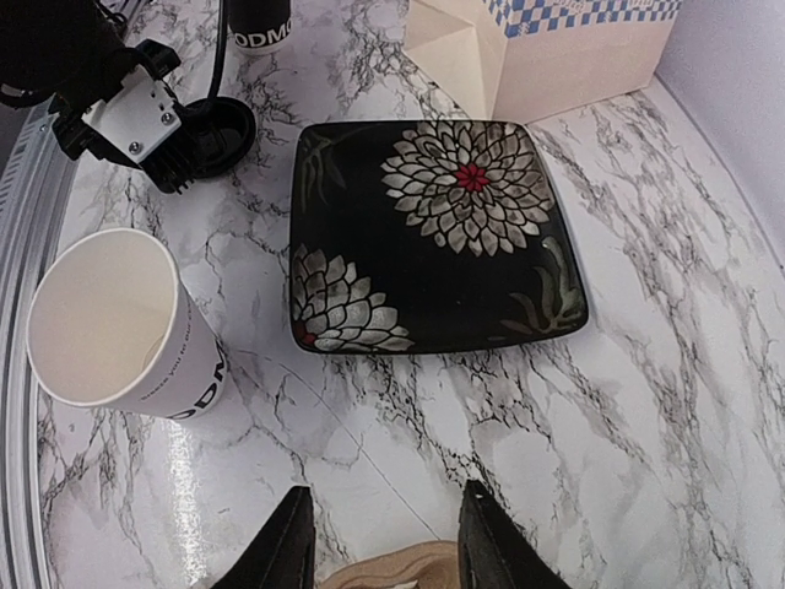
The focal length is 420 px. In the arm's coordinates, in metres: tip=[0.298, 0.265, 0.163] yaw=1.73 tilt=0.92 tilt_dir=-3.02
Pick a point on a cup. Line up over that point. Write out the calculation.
Cup: at (120, 338)
Spot straight below the gripper: (373, 496)
Gap right in the image: about -0.155 m
Gap up in the image: about 0.082 m
Image right, in the arm's axes = (cos(yaw), sin(yaw)) = (cos(1.73), sin(1.73)) = (-0.159, 0.987)
Image up, in the arm's axes = (-sin(yaw), cos(yaw)) = (-0.987, -0.159)
Move = gap right * image right + gap up * image up = -0.155 * (-0.159, 0.987) + 0.082 * (-0.987, -0.159) = (-0.056, -0.166) m
New position = tip + move = (0.298, 0.265) + (-0.056, -0.166) = (0.242, 0.099) m
Length of the move = sqrt((-0.056)^2 + (-0.166)^2) = 0.175 m
Lined up already (within 0.02 m)? 0.175 >= 0.02, so no
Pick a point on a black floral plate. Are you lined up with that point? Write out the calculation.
Black floral plate: at (432, 242)
Spot straight below the gripper: (373, 496)
Gap right in the image: about 0.042 m
Gap up in the image: about 0.167 m
Image right, in the arm's axes = (cos(yaw), sin(yaw)) = (cos(1.73), sin(1.73)) = (-0.159, 0.987)
Image up, in the arm's axes = (-sin(yaw), cos(yaw)) = (-0.987, -0.159)
Move = gap right * image right + gap up * image up = 0.042 * (-0.159, 0.987) + 0.167 * (-0.987, -0.159) = (-0.172, 0.015) m
New position = tip + move = (0.298, 0.265) + (-0.172, 0.015) = (0.126, 0.280) m
Length of the move = sqrt((-0.172)^2 + 0.015^2) = 0.173 m
Lined up (within 0.02 m)? 0.173 >= 0.02, so no
